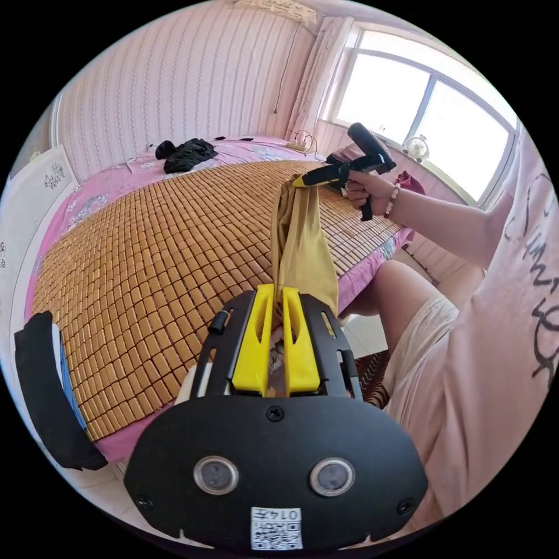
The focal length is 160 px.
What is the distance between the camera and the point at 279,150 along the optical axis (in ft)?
3.61

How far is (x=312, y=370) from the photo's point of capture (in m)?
0.07

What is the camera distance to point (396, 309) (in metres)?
0.36

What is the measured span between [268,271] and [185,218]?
0.31 m

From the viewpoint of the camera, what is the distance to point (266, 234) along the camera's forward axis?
1.430 ft

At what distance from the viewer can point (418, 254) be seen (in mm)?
1524

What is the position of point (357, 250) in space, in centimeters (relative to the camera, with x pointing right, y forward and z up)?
(23.9, 48.2, 11.3)

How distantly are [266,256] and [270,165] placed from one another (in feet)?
2.50

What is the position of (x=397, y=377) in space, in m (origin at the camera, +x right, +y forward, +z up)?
(0.235, 0.251, -0.185)

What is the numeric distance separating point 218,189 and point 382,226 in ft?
2.38

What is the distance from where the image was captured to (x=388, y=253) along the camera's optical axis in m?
0.56

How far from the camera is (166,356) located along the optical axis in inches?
8.92

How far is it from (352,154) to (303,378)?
88.4 cm

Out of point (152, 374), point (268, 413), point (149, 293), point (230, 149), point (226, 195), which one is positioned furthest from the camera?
point (230, 149)

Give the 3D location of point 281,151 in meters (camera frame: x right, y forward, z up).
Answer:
(-0.002, 1.092, 1.112)

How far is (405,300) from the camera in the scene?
1.123ft

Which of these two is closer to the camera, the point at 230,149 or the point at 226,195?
the point at 226,195

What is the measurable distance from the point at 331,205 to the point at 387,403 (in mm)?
691

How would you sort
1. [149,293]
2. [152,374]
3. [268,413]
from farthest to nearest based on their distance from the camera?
[149,293], [152,374], [268,413]

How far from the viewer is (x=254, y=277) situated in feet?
1.15

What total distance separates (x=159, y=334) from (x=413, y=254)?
230.1 cm

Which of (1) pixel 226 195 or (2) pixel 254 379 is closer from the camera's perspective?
(2) pixel 254 379

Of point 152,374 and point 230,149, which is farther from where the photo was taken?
point 230,149
